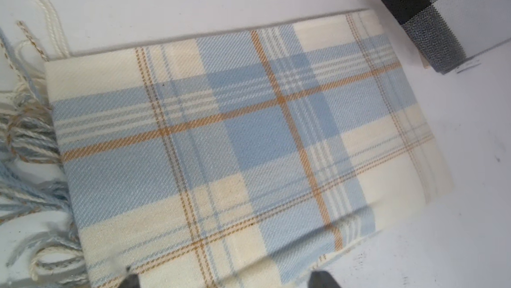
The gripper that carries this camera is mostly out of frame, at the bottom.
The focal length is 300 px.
Question: How far to go forward till I'm level with the cream-and-blue plaid fringed scarf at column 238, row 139? Round it. Reply in plain English.
Answer: 20 centimetres forward.

